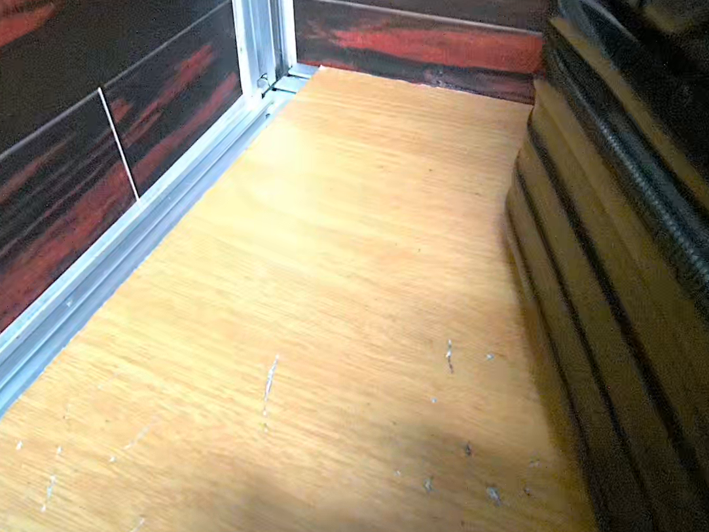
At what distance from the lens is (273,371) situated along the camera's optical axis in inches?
7.56

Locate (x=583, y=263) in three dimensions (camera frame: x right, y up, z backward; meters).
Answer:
(0.081, 0.000, -0.165)

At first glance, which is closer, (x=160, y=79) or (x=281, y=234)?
(x=281, y=234)

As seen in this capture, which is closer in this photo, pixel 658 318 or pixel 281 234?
pixel 658 318

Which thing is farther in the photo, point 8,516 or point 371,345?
point 371,345

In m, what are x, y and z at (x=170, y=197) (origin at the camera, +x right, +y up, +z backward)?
(-0.134, 0.045, -0.315)

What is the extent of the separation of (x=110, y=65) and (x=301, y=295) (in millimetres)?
187

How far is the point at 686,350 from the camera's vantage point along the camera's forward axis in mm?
106

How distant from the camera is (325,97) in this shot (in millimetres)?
383

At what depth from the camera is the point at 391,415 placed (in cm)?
18.2

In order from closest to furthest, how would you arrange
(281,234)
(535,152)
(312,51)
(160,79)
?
(535,152), (281,234), (160,79), (312,51)

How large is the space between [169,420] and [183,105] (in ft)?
0.824

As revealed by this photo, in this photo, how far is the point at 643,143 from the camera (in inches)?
5.06

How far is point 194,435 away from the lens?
0.169m

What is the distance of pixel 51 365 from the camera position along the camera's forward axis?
0.621 feet

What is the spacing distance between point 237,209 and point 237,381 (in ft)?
0.400

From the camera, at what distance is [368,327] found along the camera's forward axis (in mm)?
213

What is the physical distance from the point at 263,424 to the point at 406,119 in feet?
0.861

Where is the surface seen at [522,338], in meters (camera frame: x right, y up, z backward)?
(0.080, -0.034, -0.215)

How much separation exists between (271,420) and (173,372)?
0.051m

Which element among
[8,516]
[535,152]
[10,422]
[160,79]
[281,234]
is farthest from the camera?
[160,79]

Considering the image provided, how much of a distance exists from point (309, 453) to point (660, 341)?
0.392ft

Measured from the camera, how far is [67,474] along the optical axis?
15.4 cm
